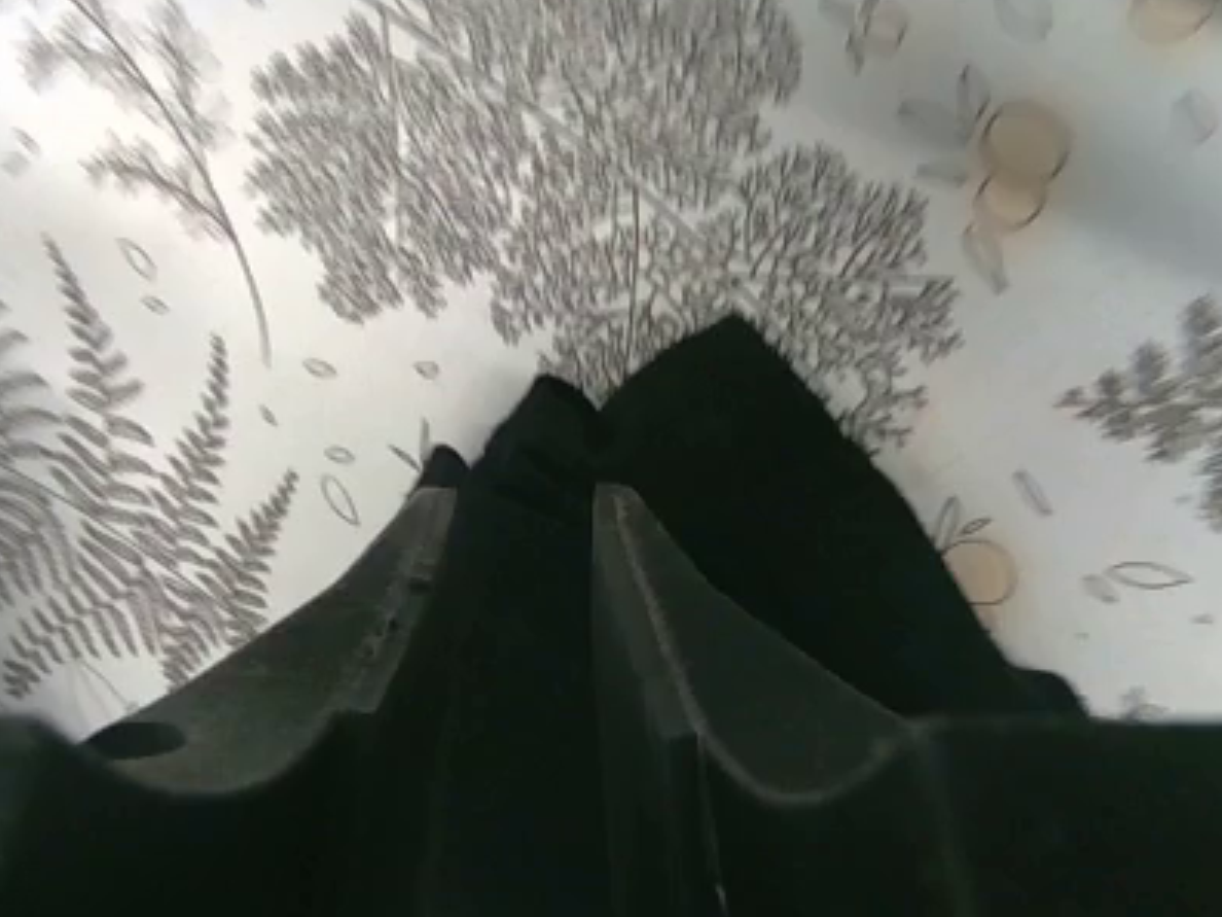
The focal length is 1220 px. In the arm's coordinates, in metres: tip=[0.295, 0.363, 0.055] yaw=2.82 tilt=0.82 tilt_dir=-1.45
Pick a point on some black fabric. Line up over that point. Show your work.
Black fabric: pixel (776, 504)
Going straight down, the gripper lands at: (629, 458)
Offset right in the image: about 0.023 m
Offset up in the image: about -0.004 m
Image right, in the arm's axes = (cos(yaw), sin(yaw)) = (cos(2.82), sin(2.82)) = (-0.949, 0.316)
Image up, in the arm's axes = (-sin(yaw), cos(yaw)) = (-0.316, -0.949)
Move = offset right * image right + offset up * image up = 0.023 * (-0.949, 0.316) + (-0.004) * (-0.316, -0.949) = (-0.021, 0.011) m
New position = tip + move = (0.295, 0.363) + (-0.021, 0.011) = (0.274, 0.374) m
Length of the move = sqrt((-0.021)^2 + 0.011^2) = 0.024 m
Lined up before moving (within 0.02 m)? 0.024 >= 0.02, so no
